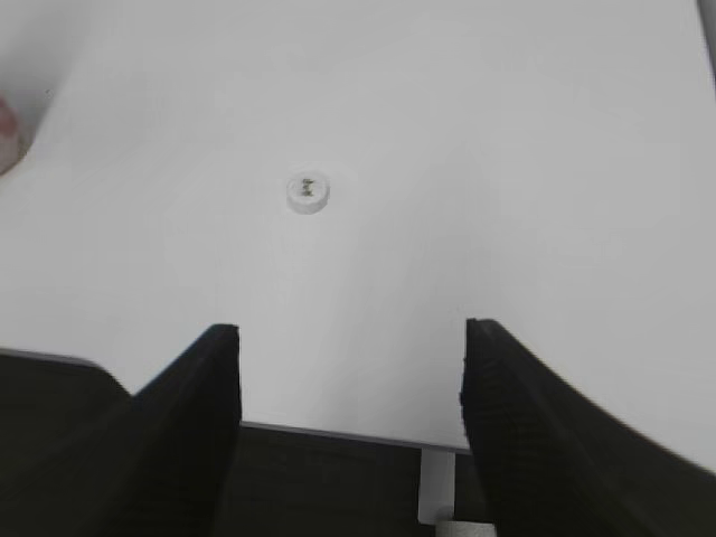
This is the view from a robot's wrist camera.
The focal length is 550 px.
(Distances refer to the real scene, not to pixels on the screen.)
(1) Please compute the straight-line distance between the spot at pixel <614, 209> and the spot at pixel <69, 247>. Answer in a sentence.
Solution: The distance is about 39.3 cm.
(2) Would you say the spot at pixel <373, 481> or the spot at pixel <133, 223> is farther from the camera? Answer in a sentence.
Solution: The more distant is the spot at pixel <373, 481>.
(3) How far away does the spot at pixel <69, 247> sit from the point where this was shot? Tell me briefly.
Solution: Looks like 37.9 cm.
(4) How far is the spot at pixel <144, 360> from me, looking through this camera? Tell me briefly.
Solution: Somewhere near 34.5 cm.
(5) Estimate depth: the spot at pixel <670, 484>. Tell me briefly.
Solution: Looks like 6.4 cm.
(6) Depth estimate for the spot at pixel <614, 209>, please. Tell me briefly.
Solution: 41.5 cm.
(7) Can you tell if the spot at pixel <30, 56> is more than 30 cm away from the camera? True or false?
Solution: True.
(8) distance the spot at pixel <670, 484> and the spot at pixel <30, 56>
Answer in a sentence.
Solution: That's roughly 53.4 cm.
